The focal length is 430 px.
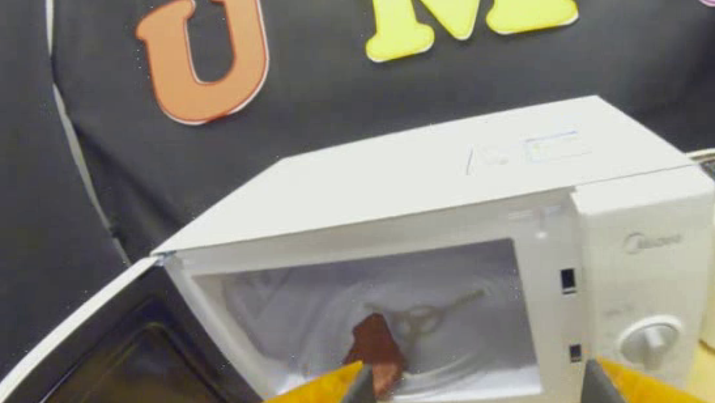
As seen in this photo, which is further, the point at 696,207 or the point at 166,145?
the point at 166,145

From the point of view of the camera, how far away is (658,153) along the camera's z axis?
22.0cm

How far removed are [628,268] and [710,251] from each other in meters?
0.056

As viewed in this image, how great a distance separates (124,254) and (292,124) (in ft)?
2.110

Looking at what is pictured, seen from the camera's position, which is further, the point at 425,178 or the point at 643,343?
the point at 425,178

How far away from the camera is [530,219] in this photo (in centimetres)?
22.2

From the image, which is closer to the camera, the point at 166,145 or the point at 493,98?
the point at 493,98

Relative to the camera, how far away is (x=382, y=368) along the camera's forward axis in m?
0.374

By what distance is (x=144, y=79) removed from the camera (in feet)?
2.712

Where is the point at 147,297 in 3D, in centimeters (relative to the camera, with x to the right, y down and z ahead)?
(-16.5, 7.9, 28.4)

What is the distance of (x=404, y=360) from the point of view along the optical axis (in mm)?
383

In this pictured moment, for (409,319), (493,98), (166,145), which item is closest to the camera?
(409,319)

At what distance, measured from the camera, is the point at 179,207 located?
2.951 feet

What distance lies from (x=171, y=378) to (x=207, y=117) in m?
0.646

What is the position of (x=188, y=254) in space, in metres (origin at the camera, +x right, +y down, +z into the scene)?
(-0.137, 0.046, 0.314)

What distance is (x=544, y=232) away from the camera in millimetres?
221

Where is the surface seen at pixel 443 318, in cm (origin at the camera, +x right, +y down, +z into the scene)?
(8.7, 14.0, 41.9)

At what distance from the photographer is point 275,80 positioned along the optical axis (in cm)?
74.7

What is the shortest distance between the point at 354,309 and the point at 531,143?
0.298 metres

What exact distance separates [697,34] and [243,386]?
86.0 cm

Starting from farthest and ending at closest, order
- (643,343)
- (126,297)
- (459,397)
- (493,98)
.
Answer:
(493,98) → (459,397) → (126,297) → (643,343)

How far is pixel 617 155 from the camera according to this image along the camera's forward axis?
0.787ft

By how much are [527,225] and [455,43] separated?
539mm
